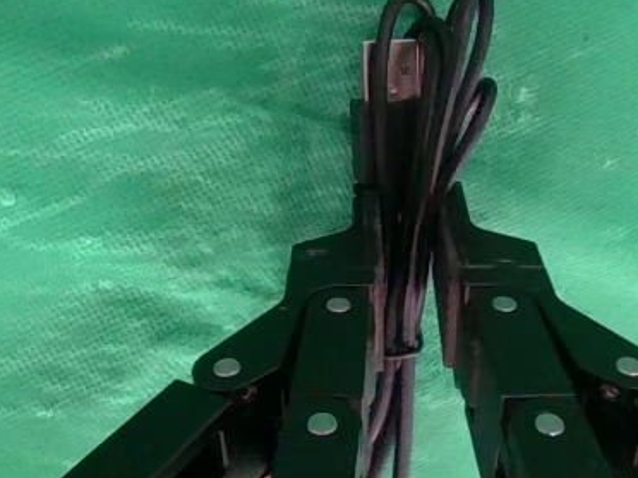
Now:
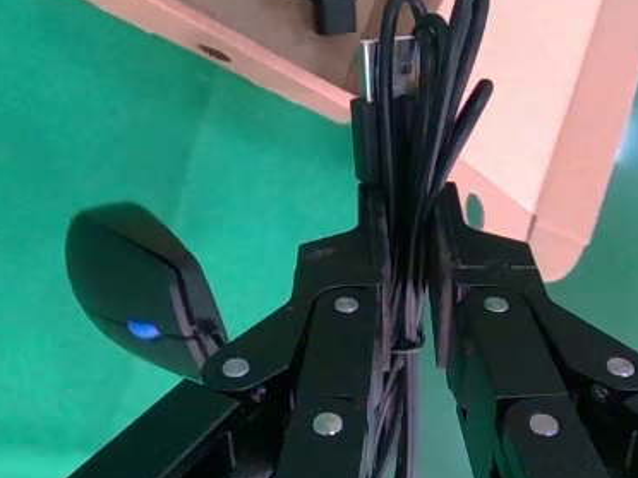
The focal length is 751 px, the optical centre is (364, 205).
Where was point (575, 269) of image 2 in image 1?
out of view
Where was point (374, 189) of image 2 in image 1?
on the gripper
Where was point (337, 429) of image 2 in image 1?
on the gripper
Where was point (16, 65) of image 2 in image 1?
out of view
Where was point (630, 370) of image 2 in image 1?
on the gripper
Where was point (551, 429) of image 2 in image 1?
on the gripper
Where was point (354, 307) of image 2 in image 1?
on the gripper
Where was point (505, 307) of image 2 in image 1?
on the gripper
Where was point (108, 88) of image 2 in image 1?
out of view
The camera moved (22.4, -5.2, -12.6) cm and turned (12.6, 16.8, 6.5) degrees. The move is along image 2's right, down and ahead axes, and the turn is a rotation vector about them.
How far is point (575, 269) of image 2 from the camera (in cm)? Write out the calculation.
Match in image 1: out of view, so can't triangulate
Estimated depth ≈ 53.5 cm
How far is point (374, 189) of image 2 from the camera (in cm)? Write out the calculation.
Match in image 1: it moves with the camera, so can't triangulate
Estimated depth ≈ 14.7 cm
